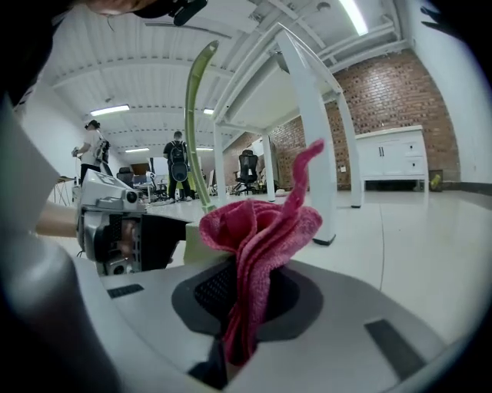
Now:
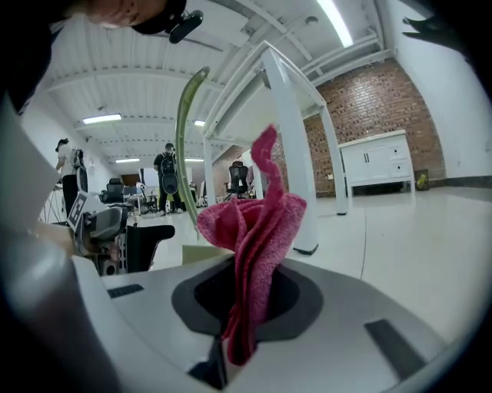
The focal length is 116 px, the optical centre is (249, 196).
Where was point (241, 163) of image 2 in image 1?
[251, 151]
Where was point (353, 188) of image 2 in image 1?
[366, 182]
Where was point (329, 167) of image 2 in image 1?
[342, 159]
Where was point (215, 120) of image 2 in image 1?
[226, 105]
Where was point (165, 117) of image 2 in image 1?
[174, 106]
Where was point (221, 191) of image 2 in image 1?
[230, 180]
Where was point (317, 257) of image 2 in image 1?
[334, 250]
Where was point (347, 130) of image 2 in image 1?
[361, 122]
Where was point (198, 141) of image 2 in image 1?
[208, 130]
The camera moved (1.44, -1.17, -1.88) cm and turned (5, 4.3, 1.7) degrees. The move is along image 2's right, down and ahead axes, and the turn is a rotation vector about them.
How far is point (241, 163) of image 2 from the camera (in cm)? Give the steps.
Match in image 1: (251, 151)
Lens distortion: small
Corrected for the turn = (251, 151) rotated by (-5, -4.3, -1.7) degrees = (241, 162)
Shift in y = 162 - 163 = -1 px, too small to triangulate
Estimated depth ≈ 286.5 cm
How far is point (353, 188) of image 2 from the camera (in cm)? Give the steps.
Match in image 1: (366, 182)
Lens distortion: too large to triangulate
Estimated depth ≈ 131.6 cm
